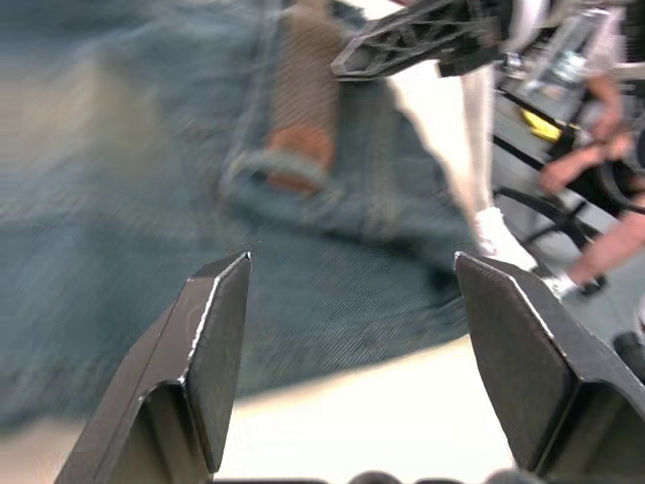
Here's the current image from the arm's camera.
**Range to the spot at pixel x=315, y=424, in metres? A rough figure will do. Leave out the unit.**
0.12

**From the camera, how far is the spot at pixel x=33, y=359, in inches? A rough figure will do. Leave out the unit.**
4

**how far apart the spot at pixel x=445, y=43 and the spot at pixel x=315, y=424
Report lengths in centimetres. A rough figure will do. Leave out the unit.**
21

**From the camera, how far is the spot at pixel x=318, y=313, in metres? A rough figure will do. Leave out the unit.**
0.15

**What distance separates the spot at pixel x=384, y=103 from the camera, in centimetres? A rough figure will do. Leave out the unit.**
26

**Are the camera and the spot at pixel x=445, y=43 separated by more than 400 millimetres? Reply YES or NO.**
NO

